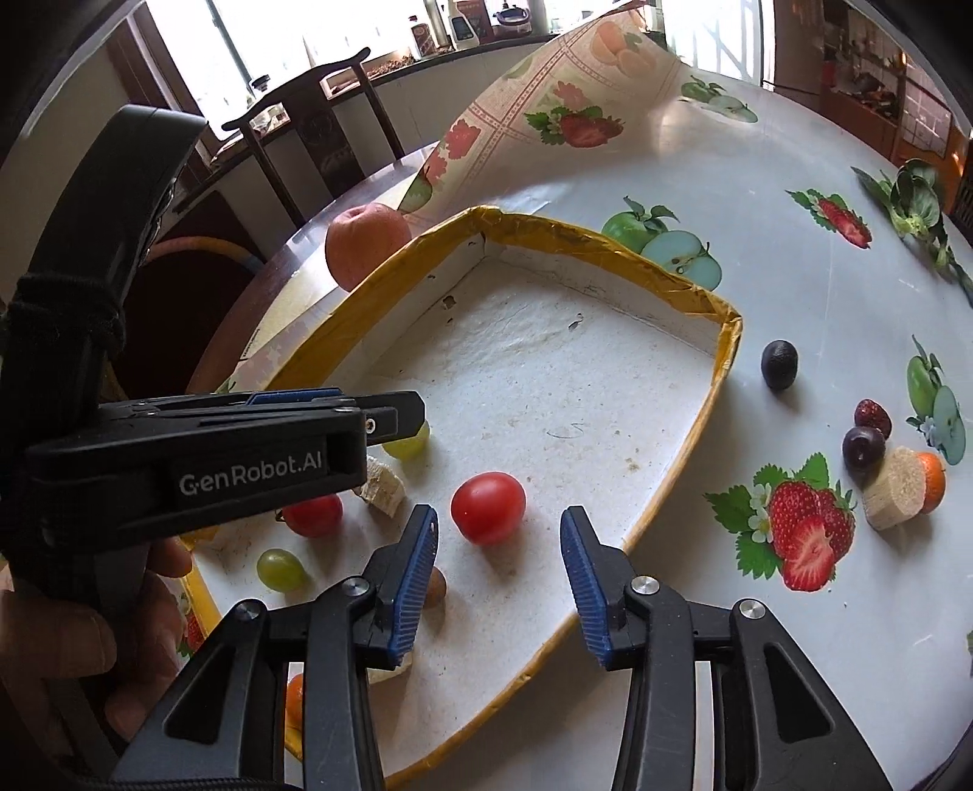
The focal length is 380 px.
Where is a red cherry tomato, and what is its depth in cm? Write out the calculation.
Location: (488, 506)
Edge pixels: (458, 526), (522, 488)
Size in pixels = sqrt((522 - 458)**2 + (526 - 488)**2) = 74 px
Actual size ~ 3.1 cm
Depth = focal length * actual size / size in pixels = 380 * 3.1 / 74 = 15.9 cm
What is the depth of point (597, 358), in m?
0.199
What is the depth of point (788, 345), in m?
0.156
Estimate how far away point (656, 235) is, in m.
0.224
